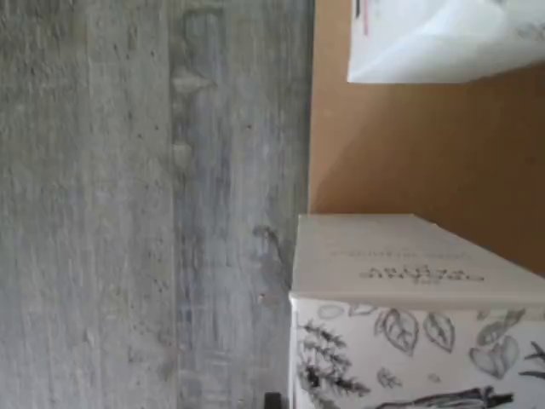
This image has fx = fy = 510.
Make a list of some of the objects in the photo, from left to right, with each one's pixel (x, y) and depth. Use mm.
white paper packet: [393, 41]; 179 mm
brown cardboard box: [468, 160]; 293 mm

